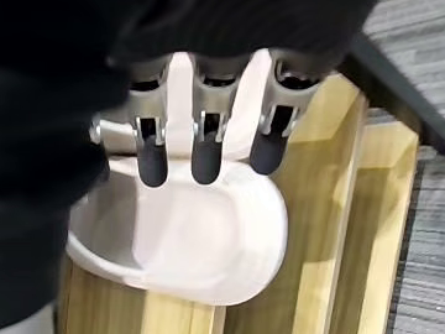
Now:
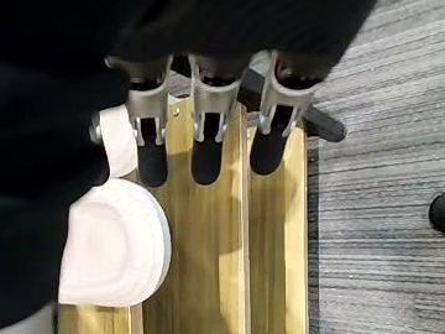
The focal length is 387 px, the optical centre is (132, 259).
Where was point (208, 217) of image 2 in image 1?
[299, 218]
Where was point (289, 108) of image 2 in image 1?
on the gripper
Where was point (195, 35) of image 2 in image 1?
on the gripper
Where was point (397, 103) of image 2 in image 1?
out of view
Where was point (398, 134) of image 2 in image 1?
out of view
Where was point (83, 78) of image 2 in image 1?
on the gripper
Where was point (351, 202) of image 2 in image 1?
out of view
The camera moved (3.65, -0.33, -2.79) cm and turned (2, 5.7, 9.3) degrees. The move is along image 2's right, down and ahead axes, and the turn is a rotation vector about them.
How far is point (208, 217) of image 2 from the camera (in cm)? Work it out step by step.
Match in image 1: (299, 218)
Lens distortion: small
Without the rotation = (299, 218) rotated by (-2, -5.7, -9.3) degrees = (247, 210)
Disparity in x = 247 − 208 = 39 px
Pixels from centre = 247 − 132 = 115 px
Depth = (focal length × move right − pixels from centre × move ahead) ÷ disparity = (387 × 3.65 − 115 × (-2.79)) ÷ 39 = (1412.55 − (-320.85)) ÷ 39 = 1733.4 ÷ 39 = 44.4 cm
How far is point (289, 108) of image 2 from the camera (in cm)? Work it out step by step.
Match in image 1: it moves with the camera, so can't triangulate
Estimated depth ≈ 13.2 cm
